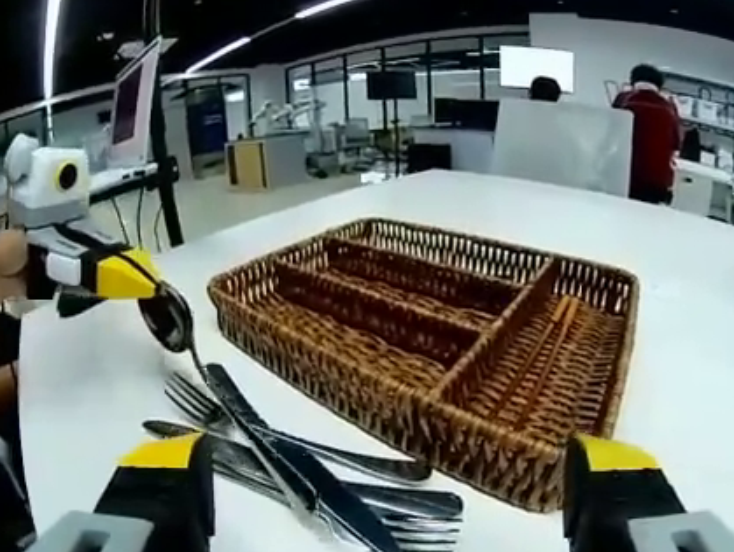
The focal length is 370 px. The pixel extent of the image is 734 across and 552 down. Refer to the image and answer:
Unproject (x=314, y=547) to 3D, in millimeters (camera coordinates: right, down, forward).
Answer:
(-29, 143, 155)

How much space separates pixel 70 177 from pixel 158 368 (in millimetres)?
193

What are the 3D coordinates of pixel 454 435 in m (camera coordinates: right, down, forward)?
(0.047, 0.086, 0.183)

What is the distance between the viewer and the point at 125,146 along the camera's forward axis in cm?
62.7

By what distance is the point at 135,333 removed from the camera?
365 millimetres

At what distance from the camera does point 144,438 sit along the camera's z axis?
0.223 metres

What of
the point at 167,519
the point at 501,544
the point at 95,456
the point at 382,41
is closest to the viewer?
the point at 167,519

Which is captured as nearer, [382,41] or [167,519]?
[167,519]

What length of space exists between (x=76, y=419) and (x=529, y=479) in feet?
1.143

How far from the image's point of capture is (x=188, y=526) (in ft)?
0.211

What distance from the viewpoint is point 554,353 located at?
0.903ft

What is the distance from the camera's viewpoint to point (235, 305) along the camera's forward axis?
0.992 feet

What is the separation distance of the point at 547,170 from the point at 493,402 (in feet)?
3.249

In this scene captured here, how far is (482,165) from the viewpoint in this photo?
3811 millimetres

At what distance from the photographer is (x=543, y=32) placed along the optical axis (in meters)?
3.548

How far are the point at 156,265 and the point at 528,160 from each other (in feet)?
3.461

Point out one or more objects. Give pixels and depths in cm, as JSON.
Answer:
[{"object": "cutlery", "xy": [309, 463], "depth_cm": 20.6}]

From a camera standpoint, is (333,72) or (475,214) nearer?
(475,214)
